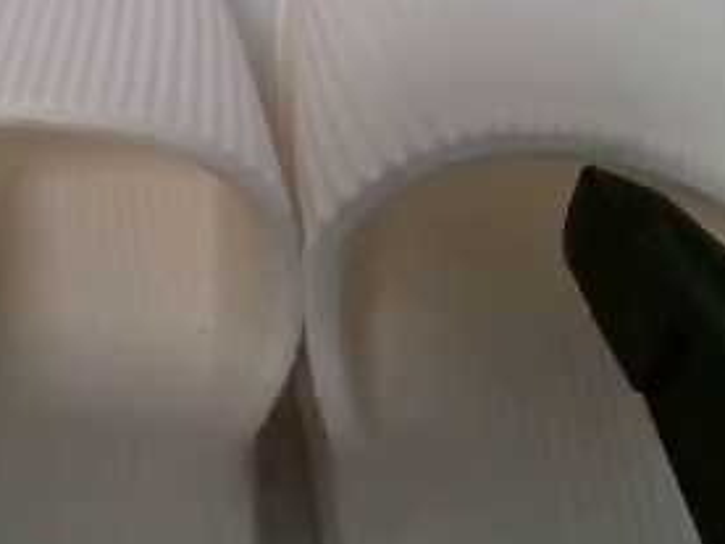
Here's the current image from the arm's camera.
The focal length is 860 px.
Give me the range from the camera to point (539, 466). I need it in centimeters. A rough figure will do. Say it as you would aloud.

Fifteen centimetres

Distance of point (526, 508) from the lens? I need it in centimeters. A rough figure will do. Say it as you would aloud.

Fourteen centimetres

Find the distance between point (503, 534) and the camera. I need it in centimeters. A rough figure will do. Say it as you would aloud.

Fourteen centimetres

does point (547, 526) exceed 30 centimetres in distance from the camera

No

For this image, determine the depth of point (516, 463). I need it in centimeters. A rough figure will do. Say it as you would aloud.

Fourteen centimetres

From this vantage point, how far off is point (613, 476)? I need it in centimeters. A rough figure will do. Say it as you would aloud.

Fifteen centimetres

